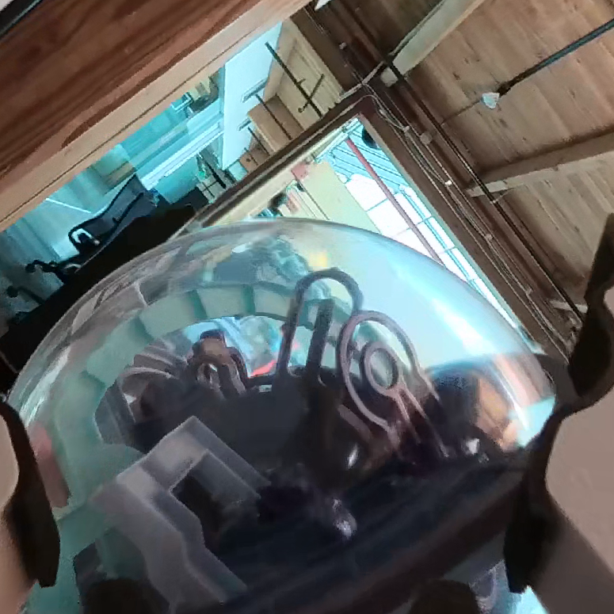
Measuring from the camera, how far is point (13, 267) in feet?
13.603

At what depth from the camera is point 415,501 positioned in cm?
13.0

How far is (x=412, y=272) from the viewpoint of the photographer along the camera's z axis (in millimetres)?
166

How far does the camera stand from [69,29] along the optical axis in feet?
2.352

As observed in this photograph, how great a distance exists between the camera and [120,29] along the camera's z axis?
0.724 meters

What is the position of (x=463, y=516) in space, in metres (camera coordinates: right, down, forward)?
(0.030, 0.039, 0.128)

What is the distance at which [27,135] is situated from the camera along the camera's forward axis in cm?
72.0

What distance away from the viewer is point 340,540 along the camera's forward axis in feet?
0.417

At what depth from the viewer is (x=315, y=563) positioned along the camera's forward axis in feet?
0.410

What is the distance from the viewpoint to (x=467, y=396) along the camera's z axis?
0.478 ft
